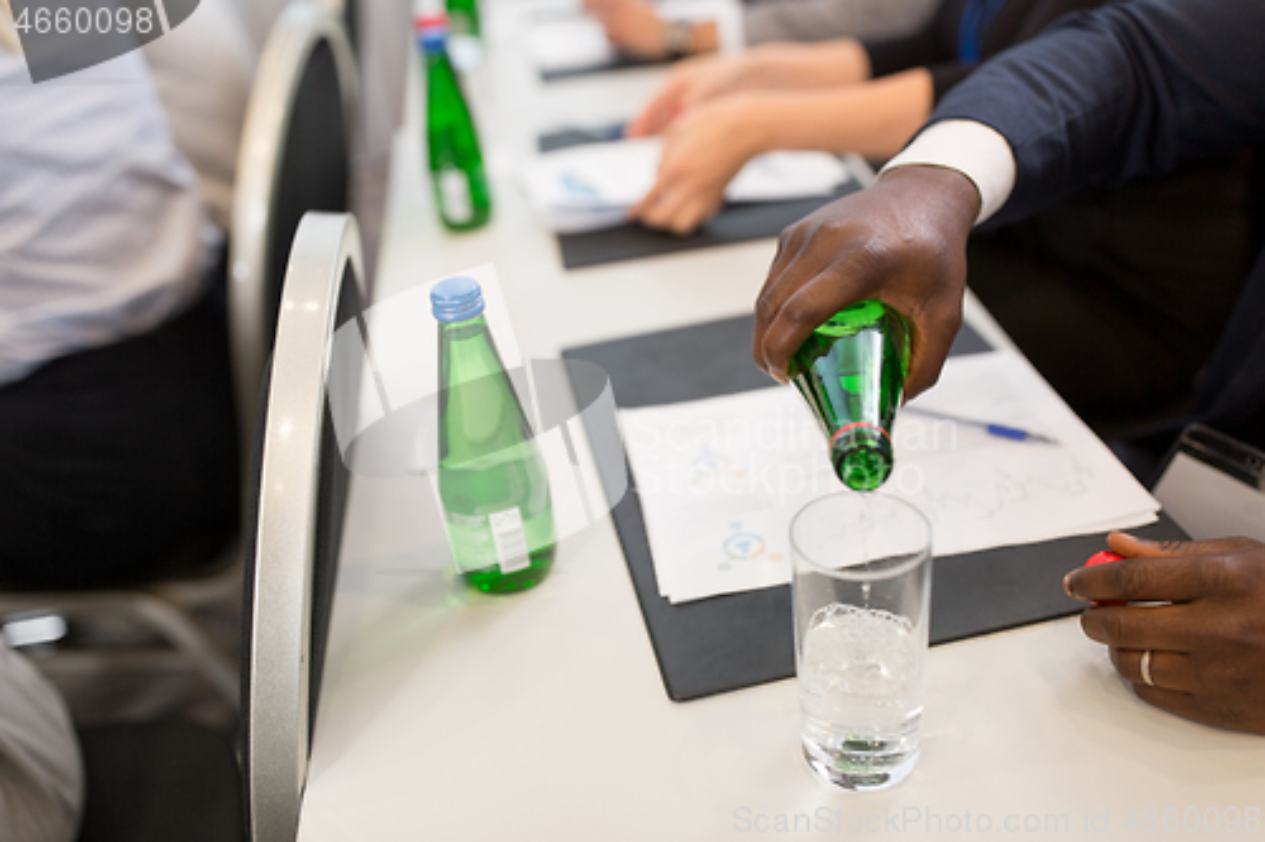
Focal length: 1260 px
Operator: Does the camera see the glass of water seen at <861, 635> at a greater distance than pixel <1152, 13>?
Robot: no
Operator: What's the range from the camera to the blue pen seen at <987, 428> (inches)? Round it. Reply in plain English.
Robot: Seen from the camera, the blue pen seen at <987, 428> lies at a depth of 34 inches.
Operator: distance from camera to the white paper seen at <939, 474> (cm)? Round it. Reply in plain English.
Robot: The camera is separated from the white paper seen at <939, 474> by 82 centimetres.
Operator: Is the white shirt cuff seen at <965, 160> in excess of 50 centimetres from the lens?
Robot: yes
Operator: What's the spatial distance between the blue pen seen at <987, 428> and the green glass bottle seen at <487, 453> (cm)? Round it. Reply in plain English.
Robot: Measured in 3D, the distance from the blue pen seen at <987, 428> to the green glass bottle seen at <487, 453> is 35 centimetres.
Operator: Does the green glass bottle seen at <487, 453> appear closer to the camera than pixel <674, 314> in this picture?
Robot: yes
